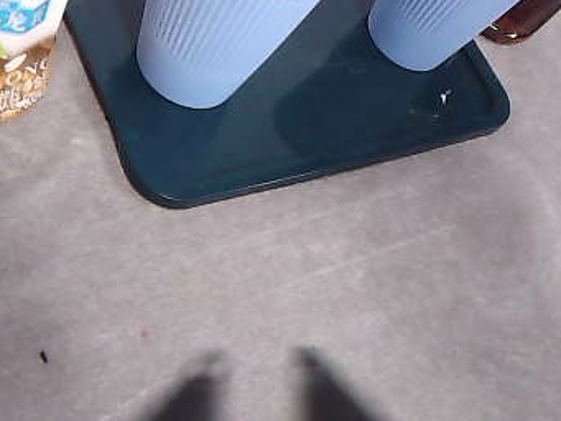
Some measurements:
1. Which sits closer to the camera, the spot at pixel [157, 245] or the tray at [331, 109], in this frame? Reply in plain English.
The spot at pixel [157, 245] is closest.
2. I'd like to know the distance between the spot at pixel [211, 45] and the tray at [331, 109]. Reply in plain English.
Roughly 11.3cm.
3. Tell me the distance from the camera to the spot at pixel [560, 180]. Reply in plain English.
Estimated at 49.4cm.
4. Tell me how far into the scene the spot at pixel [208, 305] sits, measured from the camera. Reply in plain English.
Its depth is about 34.5cm.
